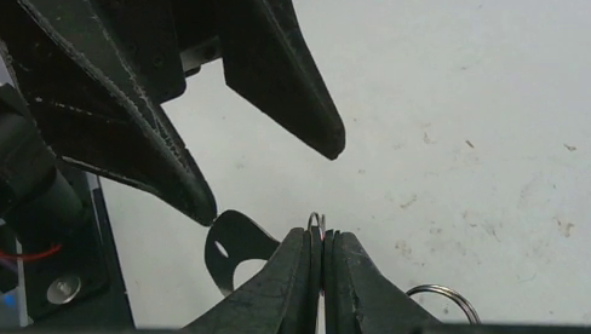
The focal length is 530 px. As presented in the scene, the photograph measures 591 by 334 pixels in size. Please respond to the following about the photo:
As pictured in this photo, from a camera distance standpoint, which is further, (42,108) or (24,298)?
(24,298)

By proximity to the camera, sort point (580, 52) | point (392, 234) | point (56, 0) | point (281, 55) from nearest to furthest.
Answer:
1. point (56, 0)
2. point (281, 55)
3. point (392, 234)
4. point (580, 52)

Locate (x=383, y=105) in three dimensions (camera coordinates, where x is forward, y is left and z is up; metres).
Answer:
(0.569, -0.096, 0.066)

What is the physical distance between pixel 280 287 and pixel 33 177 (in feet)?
1.317

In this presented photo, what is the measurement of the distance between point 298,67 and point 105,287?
360mm

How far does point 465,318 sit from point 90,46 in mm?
329

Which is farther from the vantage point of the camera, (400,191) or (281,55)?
(400,191)

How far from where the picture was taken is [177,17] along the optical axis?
204 millimetres

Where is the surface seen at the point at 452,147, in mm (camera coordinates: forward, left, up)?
(507, -154, 20)

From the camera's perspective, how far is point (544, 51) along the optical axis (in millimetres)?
584

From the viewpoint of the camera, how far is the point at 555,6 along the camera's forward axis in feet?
2.104

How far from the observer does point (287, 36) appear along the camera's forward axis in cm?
17.9

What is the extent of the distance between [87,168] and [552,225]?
1.227 feet

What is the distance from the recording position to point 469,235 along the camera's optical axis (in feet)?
1.419

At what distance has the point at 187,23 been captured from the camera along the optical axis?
0.207 metres

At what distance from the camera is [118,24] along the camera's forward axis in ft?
0.613

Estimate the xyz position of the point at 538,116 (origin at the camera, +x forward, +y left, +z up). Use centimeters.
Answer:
(51.4, -24.5, 5.1)

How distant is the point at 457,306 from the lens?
38.9 centimetres

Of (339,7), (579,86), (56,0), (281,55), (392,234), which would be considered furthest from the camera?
(339,7)

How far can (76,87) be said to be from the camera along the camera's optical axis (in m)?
0.182

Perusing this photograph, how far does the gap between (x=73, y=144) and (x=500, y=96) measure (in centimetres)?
47.1

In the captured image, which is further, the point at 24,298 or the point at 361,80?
the point at 361,80

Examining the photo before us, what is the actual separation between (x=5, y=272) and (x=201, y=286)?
0.190 meters
